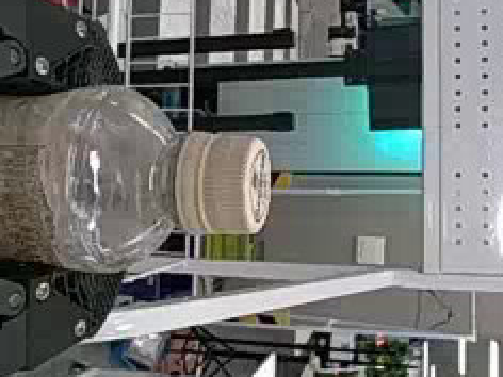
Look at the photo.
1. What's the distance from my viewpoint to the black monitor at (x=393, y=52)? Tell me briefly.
The black monitor at (x=393, y=52) sits 138.3 cm from the camera.
